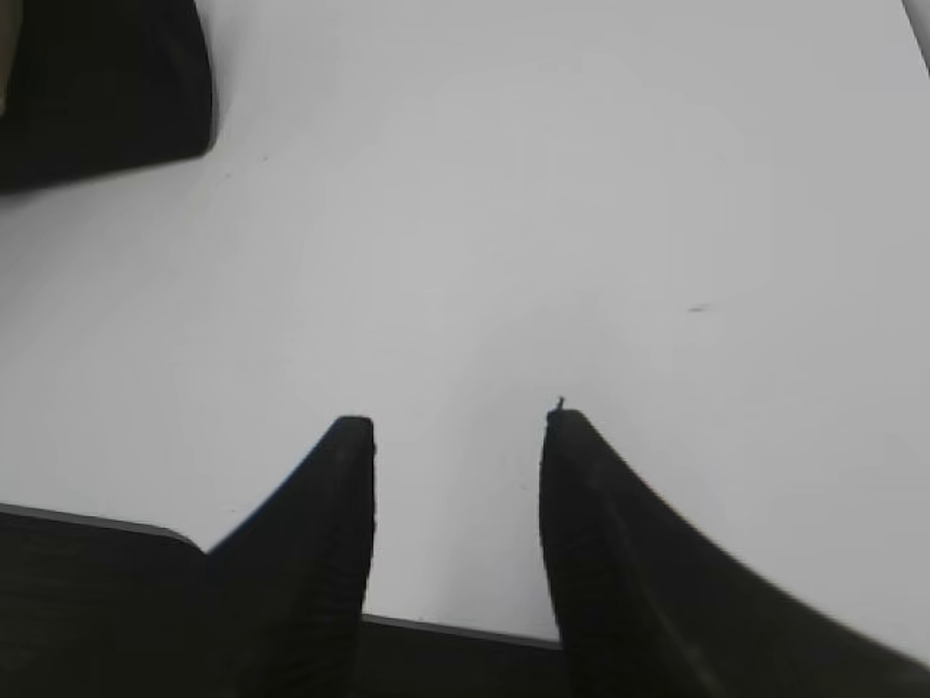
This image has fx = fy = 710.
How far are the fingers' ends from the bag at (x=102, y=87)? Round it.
0.38 meters.

